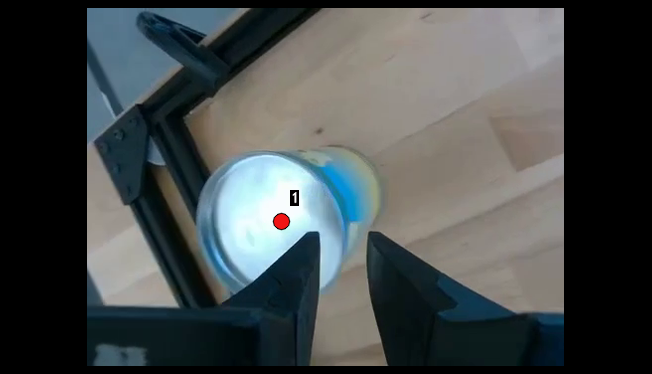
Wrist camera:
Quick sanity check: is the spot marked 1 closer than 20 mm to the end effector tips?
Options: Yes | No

No

